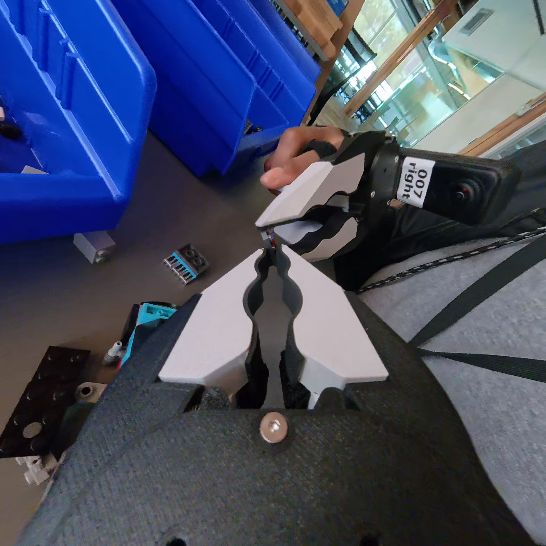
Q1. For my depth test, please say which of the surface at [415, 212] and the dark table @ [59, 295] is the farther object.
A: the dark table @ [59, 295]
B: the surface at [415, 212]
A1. B: the surface at [415, 212]

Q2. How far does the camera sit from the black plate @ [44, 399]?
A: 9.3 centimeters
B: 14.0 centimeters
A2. A: 9.3 centimeters

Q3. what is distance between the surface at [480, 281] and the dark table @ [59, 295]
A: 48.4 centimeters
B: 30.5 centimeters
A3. B: 30.5 centimeters

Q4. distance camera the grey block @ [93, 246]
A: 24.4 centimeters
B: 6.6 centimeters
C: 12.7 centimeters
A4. C: 12.7 centimeters

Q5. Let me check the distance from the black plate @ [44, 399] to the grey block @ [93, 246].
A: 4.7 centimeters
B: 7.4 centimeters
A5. B: 7.4 centimeters

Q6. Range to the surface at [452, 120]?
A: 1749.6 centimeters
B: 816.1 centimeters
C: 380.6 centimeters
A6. C: 380.6 centimeters

